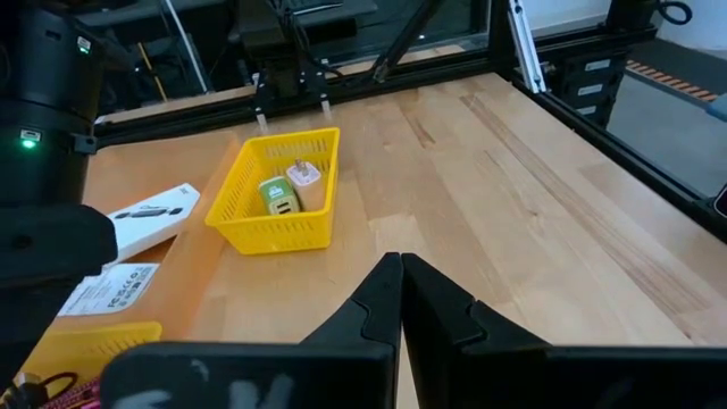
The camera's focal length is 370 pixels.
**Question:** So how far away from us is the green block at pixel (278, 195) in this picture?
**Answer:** Depth: 0.376 m.

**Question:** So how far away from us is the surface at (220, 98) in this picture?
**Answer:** Depth: 0.721 m.

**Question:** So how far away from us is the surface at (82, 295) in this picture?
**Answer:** Depth: 0.326 m.

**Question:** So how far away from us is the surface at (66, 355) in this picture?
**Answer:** Depth: 0.252 m.

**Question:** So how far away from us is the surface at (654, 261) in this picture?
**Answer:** Depth: 0.292 m.

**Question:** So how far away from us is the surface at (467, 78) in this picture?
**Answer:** Depth: 0.624 m.

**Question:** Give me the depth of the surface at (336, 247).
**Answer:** I'd say 0.353 m.

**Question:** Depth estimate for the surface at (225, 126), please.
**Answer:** 0.611 m from the camera.

